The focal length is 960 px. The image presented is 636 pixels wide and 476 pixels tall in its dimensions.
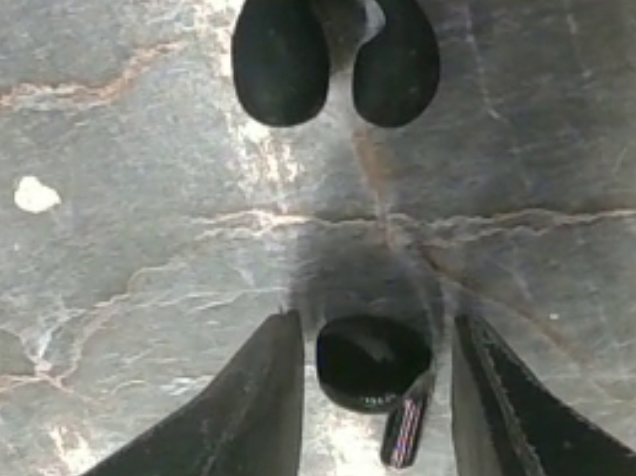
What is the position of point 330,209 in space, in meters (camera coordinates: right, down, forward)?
(0.002, -0.004, 0.144)

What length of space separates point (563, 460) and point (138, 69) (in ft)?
0.27

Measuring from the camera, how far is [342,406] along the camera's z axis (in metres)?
0.15

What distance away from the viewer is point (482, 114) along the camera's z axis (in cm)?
13.2

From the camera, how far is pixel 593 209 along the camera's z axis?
0.445 feet

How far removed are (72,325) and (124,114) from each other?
0.04 meters

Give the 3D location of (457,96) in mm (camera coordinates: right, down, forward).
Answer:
(19, -20, 131)

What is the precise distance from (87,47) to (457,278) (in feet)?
0.21

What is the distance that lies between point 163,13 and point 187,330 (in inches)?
2.11

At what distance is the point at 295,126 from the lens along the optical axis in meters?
0.14

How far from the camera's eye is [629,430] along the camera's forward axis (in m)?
0.15

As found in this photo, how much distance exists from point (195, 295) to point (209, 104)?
3.4 centimetres

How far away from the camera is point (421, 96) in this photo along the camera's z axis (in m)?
0.12

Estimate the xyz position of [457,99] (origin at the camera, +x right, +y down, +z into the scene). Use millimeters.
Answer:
(19, -19, 131)

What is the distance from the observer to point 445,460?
16.5 cm

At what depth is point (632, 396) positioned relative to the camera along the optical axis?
15.1 centimetres

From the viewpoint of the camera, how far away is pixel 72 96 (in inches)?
5.62

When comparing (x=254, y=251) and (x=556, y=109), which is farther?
(x=254, y=251)

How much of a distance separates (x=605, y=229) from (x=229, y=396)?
0.06 metres
